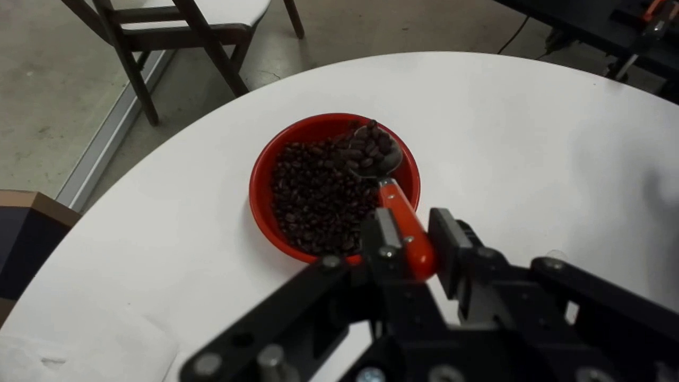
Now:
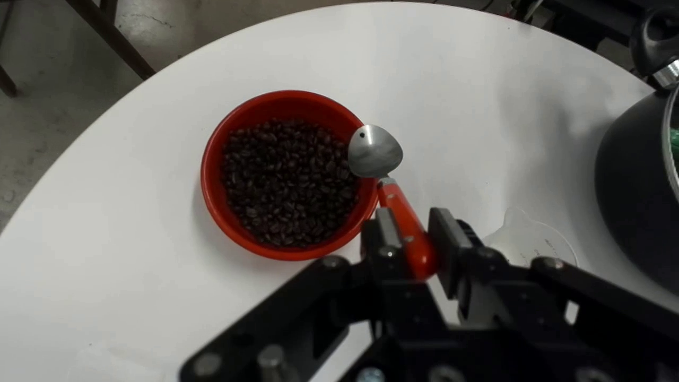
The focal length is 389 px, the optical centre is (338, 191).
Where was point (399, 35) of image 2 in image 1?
[471, 81]
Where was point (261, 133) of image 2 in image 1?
[314, 148]
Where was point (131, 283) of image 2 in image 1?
[175, 263]
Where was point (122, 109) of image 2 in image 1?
[209, 119]
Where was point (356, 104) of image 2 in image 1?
[415, 139]
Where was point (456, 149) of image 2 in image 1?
[515, 195]
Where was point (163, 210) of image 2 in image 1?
[218, 206]
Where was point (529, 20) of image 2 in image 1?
[623, 79]
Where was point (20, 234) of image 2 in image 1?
[106, 205]
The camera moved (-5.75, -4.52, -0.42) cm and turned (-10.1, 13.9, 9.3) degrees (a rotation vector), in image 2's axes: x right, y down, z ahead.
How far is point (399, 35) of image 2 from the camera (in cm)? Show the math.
Same point in image 1: (471, 81)
Lens distortion: small
With the camera's turn undone = (471, 81) rotated by (10.1, -13.9, -9.3) degrees = (352, -4)
Disparity in x = 352 - 399 = -47 px
Pixels from centre = 352 - 338 = 14 px
Depth = (focal length × move right - pixels from centre × move ahead) / disparity = (389 × (-5.75) - 14 × (-0.42)) / (-47) = (-2236.75 - (-5.88)) / (-47) = -2230.87 / (-47) = 47.5 cm
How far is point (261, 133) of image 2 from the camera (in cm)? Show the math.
Same point in image 1: (314, 148)
Lens distortion: small
With the camera's turn undone = (314, 148) rotated by (10.1, -13.9, -9.3) degrees = (200, 85)
Disparity in x = 200 - 261 = -61 px
Pixels from centre = 200 - 338 = -138 px
Depth = (focal length × move right - pixels from centre × move ahead) / disparity = (389 × (-5.75) - (-138) × (-0.42)) / (-61) = (-2236.75 - 57.96) / (-61) = -2294.71 / (-61) = 37.6 cm
